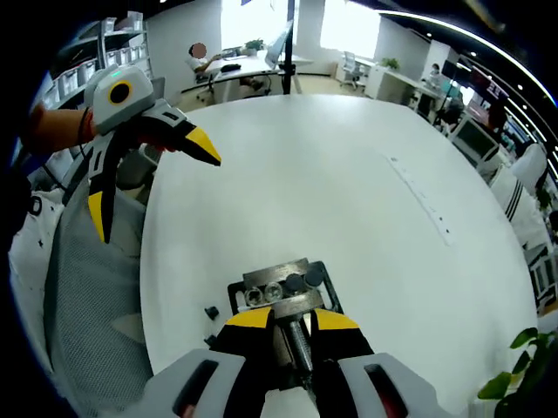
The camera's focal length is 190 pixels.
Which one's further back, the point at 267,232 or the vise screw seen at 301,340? the point at 267,232
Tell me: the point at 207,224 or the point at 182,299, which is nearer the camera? the point at 182,299
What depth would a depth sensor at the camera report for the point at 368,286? 24.3 cm
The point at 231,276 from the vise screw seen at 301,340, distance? 13.0 cm
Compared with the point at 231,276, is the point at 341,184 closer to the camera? no
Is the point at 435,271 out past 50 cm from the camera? no
